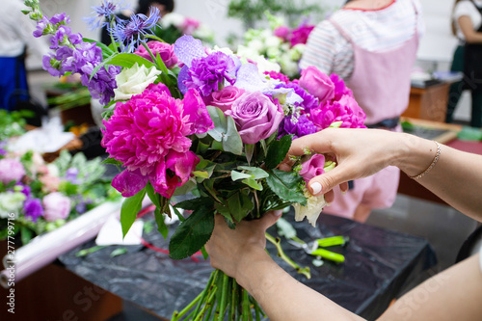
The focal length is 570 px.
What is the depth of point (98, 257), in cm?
132.4
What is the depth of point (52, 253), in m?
1.315
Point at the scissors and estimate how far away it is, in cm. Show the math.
Position in the image: (322, 244)
Edges: (288, 242), (345, 244)
Apparent span = √((345 - 288)² + (244 - 242)²) = 57 px
Physical span ≈ 13.3 cm
Distance from the camera = focal length · physical span / apparent span = 570 · 13.3 / 57 = 133.0 cm
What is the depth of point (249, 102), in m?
0.881
